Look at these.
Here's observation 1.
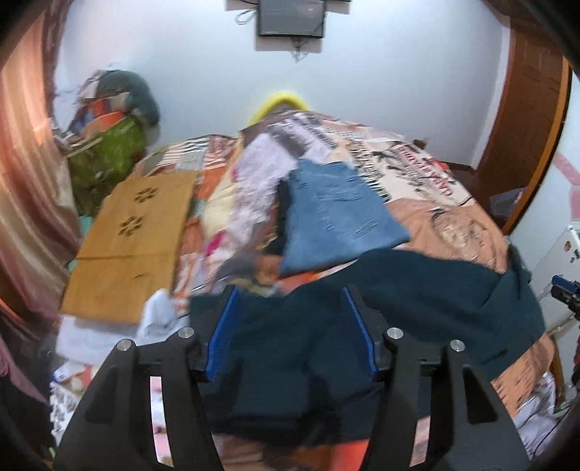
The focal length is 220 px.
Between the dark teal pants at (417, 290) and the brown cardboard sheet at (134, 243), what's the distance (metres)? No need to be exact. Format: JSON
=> {"value_m": 0.59}
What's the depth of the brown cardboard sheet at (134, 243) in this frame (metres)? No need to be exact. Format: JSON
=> {"value_m": 0.45}
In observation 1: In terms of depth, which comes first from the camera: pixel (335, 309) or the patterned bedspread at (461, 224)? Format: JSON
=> {"value": "pixel (335, 309)"}
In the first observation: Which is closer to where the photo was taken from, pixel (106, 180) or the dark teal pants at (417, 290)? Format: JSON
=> {"value": "dark teal pants at (417, 290)"}
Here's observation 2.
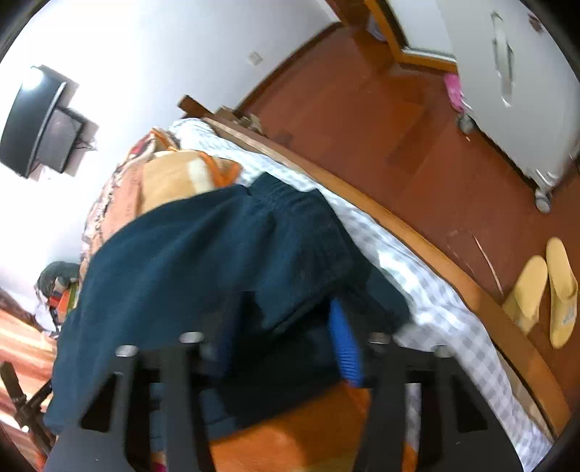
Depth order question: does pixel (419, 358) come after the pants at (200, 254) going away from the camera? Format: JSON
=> {"value": false}
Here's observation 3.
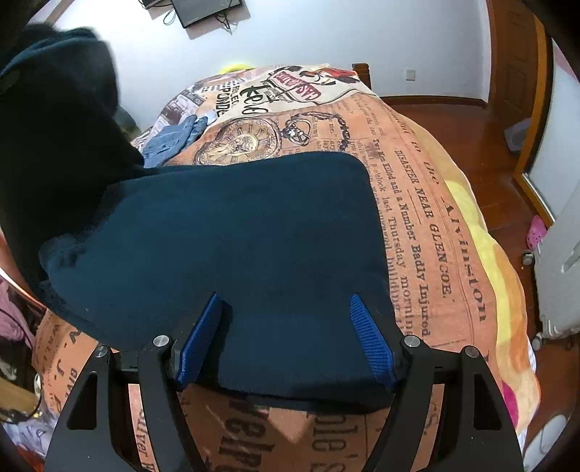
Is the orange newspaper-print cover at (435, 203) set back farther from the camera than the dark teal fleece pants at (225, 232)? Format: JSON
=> {"value": true}
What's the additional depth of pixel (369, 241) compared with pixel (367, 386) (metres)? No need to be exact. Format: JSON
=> {"value_m": 0.05}
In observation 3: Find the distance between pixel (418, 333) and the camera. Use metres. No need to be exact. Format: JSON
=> {"value_m": 0.12}
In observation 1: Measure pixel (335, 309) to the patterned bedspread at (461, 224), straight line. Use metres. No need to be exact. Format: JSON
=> {"value_m": 0.39}
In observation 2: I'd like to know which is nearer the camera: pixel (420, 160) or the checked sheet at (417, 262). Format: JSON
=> {"value": "checked sheet at (417, 262)"}
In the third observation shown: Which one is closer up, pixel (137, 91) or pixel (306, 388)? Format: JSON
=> {"value": "pixel (306, 388)"}
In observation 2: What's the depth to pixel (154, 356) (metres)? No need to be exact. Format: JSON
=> {"value_m": 0.06}
